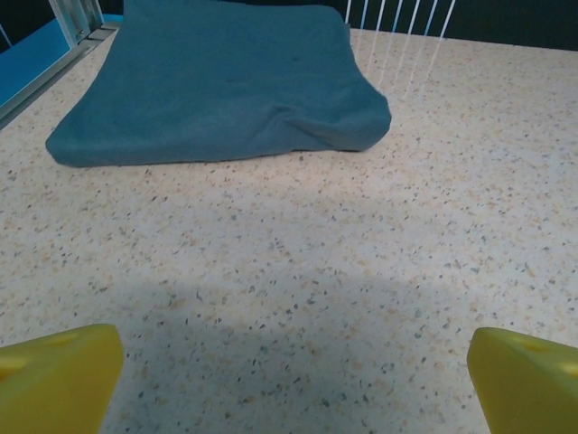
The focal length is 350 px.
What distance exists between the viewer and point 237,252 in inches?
7.64

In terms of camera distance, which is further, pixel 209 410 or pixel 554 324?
pixel 554 324

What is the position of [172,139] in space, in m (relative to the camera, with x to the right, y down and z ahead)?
(-0.074, -0.049, 0.222)

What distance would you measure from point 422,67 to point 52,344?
374 mm

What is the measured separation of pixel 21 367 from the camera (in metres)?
0.069

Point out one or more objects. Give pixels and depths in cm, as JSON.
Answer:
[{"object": "folded blue t-shirt", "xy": [218, 90], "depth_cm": 24.6}]

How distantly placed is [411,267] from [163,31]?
29.1 cm

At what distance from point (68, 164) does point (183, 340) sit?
0.480 feet

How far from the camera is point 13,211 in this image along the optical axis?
20.7cm

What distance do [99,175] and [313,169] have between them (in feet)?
0.466

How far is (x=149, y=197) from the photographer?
0.219 m

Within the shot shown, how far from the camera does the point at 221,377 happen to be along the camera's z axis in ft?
0.494

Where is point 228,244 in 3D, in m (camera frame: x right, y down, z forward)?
(-0.034, 0.016, 0.198)

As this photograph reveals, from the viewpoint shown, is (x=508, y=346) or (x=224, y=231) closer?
(x=508, y=346)

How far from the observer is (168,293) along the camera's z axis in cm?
17.6

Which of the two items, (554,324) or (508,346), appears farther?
(554,324)

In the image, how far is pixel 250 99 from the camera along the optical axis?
0.730 ft

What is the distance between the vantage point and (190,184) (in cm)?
22.7
